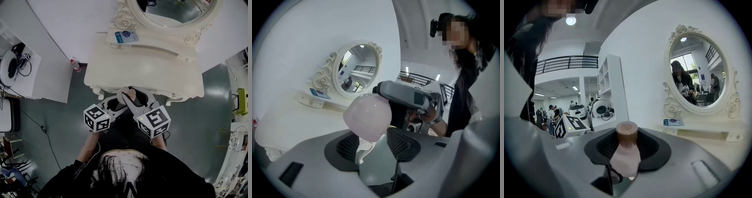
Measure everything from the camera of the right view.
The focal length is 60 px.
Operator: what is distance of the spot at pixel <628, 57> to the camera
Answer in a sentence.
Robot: From the viewpoint of this photo, the spot at pixel <628, 57> is 79.6 cm away.
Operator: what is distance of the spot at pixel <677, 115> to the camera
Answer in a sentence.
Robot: From the viewpoint of this photo, the spot at pixel <677, 115> is 38.3 cm away.
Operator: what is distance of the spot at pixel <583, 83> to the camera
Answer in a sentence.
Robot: From the viewpoint of this photo, the spot at pixel <583, 83> is 229.4 cm away.
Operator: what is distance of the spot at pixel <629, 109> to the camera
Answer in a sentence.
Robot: From the viewpoint of this photo, the spot at pixel <629, 109> is 97.9 cm away.
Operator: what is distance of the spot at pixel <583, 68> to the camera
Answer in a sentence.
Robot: From the viewpoint of this photo, the spot at pixel <583, 68> is 230.9 cm away.
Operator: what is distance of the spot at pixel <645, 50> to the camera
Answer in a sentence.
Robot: From the viewpoint of this photo, the spot at pixel <645, 50> is 53.3 cm away.
